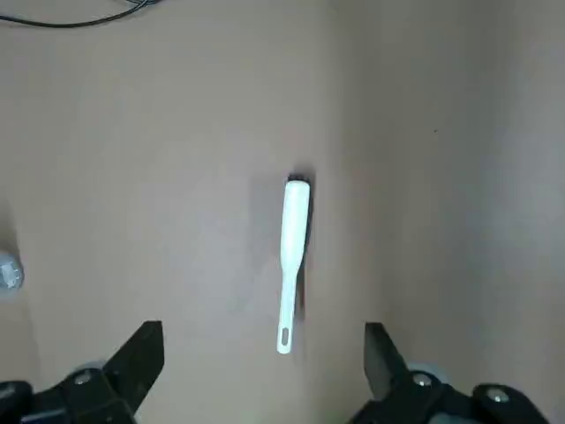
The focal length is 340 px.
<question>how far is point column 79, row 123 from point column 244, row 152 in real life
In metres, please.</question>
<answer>0.288 m</answer>
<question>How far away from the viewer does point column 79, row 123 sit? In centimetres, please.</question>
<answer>57.9 cm</answer>
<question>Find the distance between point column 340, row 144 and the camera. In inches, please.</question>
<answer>22.5 in</answer>
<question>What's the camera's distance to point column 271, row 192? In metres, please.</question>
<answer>0.588 m</answer>
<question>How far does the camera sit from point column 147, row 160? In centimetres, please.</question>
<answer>58.6 cm</answer>
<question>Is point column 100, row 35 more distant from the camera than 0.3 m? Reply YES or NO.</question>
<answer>YES</answer>
